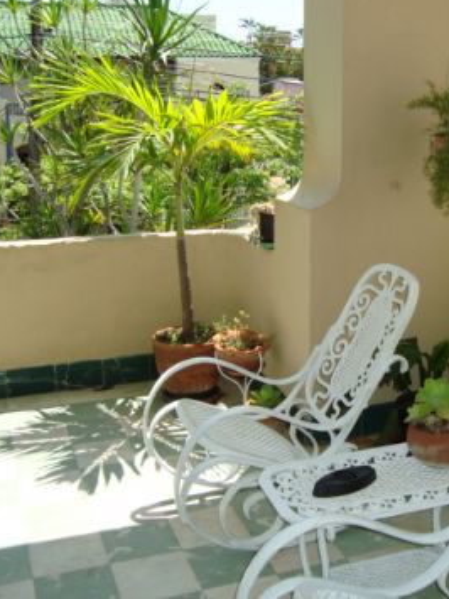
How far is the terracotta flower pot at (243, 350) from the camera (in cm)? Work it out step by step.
Edges: (213, 345), (266, 345)
Real size ≈ 28.4 cm
Size in the image = 266 - 213 = 53 px
Focal length ≈ 810 px
Depth = focal length · real size / size in the image = 810 · 28.4 / 53 = 434.0 cm
